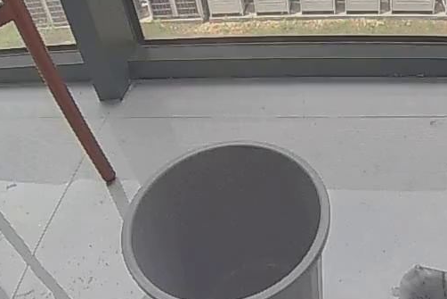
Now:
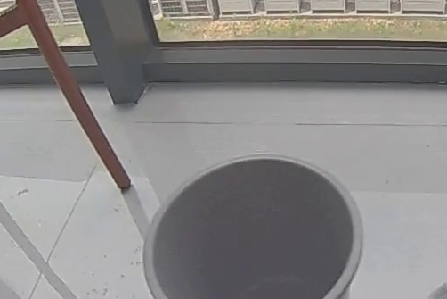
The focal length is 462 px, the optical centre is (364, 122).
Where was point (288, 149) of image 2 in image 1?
[267, 139]
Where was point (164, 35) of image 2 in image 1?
[150, 34]
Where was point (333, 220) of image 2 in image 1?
[301, 199]
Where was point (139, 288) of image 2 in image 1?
[122, 274]
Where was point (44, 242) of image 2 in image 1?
[31, 233]
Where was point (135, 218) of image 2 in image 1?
[120, 208]
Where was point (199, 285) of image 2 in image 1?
[173, 262]
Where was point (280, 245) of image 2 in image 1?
[256, 230]
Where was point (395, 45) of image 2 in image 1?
[374, 39]
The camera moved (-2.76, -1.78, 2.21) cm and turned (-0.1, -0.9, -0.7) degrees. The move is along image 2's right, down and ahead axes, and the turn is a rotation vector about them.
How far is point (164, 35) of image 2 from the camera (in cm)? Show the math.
Same point in image 1: (150, 34)
Lens distortion: too large to triangulate
Estimated depth ≈ 101.5 cm
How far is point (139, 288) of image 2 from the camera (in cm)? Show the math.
Same point in image 1: (122, 274)
Lens distortion: too large to triangulate
Estimated depth ≈ 63.3 cm
